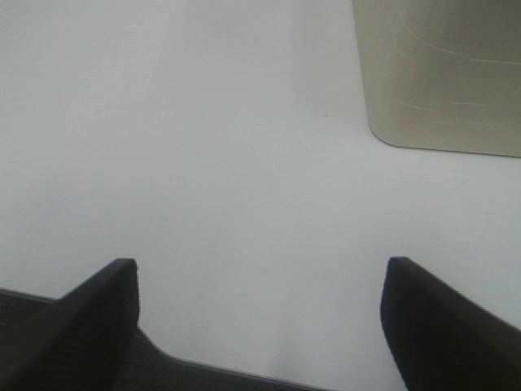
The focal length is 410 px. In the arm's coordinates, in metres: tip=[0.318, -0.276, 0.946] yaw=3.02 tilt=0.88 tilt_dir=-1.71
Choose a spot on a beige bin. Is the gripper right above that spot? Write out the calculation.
Beige bin: at (440, 72)
Spot straight below the gripper: (247, 362)
Offset right in the picture ≈ 0.154 m
Offset up in the picture ≈ 0.208 m
Picture right, in the arm's axes = (cos(yaw), sin(yaw)) = (cos(3.02), sin(3.02)) = (-0.993, 0.121)
Picture up, in the arm's axes = (-sin(yaw), cos(yaw)) = (-0.121, -0.993)
Move = offset right × picture right + offset up × picture up = 0.154 × (-0.993, 0.121) + 0.208 × (-0.121, -0.993) = (-0.178, -0.188) m
Goal = tip + move = (0.318, -0.276) + (-0.178, -0.188) = (0.140, -0.464) m
Length of the move = √((-0.178)² + (-0.188)²) = 0.259 m
Lined up (within 0.02 m)? 0.259 ≥ 0.02, so no
